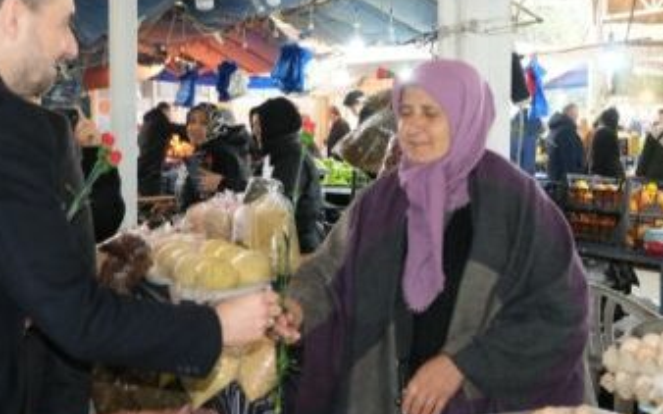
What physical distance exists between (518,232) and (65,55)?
1.35 metres

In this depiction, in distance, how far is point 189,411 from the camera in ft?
11.2

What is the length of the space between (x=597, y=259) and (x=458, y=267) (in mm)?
4789

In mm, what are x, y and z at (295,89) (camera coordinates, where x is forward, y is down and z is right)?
(12141, -1389, -437)

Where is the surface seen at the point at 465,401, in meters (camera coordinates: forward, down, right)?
(2.83, 0.53, 0.37)

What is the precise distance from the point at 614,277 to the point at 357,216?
620 centimetres

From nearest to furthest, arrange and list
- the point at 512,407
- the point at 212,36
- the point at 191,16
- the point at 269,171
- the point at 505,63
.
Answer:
the point at 512,407 → the point at 505,63 → the point at 269,171 → the point at 191,16 → the point at 212,36

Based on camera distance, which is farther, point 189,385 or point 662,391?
point 189,385

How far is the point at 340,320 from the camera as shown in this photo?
9.94ft

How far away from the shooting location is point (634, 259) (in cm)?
662

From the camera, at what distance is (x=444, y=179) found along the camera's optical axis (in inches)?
114

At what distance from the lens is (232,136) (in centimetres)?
777

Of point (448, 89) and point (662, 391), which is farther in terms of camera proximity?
point (448, 89)

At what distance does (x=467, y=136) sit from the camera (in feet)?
9.48

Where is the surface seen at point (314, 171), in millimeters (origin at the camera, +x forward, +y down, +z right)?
(6494, -222, -109)

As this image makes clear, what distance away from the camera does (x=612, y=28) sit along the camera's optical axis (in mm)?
21965

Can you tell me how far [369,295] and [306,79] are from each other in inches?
369

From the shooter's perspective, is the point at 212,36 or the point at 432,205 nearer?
the point at 432,205

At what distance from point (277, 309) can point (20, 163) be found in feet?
2.26

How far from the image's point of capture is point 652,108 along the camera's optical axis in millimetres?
23741

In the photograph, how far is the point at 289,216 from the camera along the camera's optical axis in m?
3.51

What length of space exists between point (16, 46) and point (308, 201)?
443 centimetres

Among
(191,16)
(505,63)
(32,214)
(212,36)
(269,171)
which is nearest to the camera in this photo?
(32,214)
